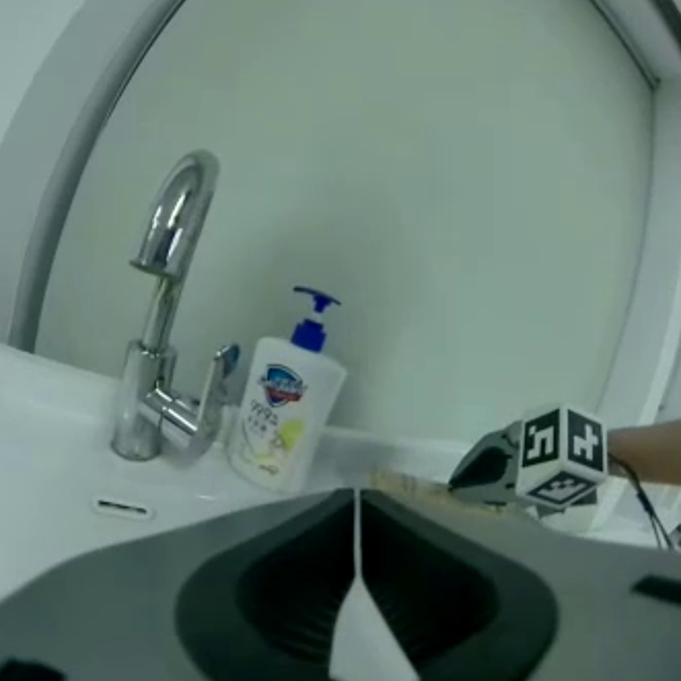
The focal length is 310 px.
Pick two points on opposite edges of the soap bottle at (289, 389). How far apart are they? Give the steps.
Real size ≈ 19.4 cm
Edge pixels: (253, 479), (328, 294)
Size in pixels = sqrt((328 - 253)^2 + (479 - 294)^2) = 200 px
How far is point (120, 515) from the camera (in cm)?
19.8
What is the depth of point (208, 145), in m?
0.39
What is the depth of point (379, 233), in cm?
52.0
